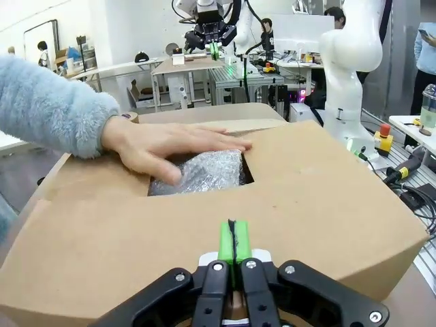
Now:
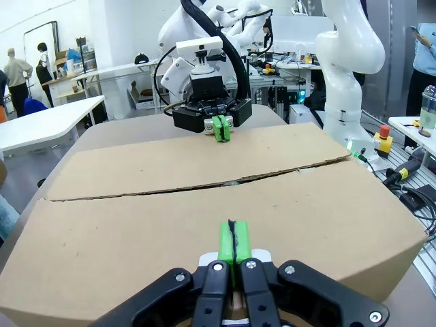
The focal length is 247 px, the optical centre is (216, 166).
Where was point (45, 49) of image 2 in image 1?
[45, 47]
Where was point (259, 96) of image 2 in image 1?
[260, 94]
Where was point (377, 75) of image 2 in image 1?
[378, 73]
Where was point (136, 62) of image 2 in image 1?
[136, 60]
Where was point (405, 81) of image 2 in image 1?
[405, 80]
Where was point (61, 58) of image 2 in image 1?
[61, 56]
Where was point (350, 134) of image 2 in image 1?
[350, 133]
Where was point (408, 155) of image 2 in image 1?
[408, 154]
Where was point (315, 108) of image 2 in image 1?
[315, 107]
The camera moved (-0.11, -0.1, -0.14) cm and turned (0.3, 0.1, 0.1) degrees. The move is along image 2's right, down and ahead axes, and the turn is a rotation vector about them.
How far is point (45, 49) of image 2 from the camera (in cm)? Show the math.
In image 1: (45, 47)
Lens distortion: too large to triangulate
Depth by eye ≈ 366.8 cm
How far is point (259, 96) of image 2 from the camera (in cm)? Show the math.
In image 1: (260, 94)
Lens distortion: small
With the camera's turn undone = (260, 94) rotated by (-0.3, -0.1, -0.1) degrees = (259, 95)
Shift in y = 95 - 96 = -1 px, too small to triangulate
Depth by eye ≈ 229.4 cm
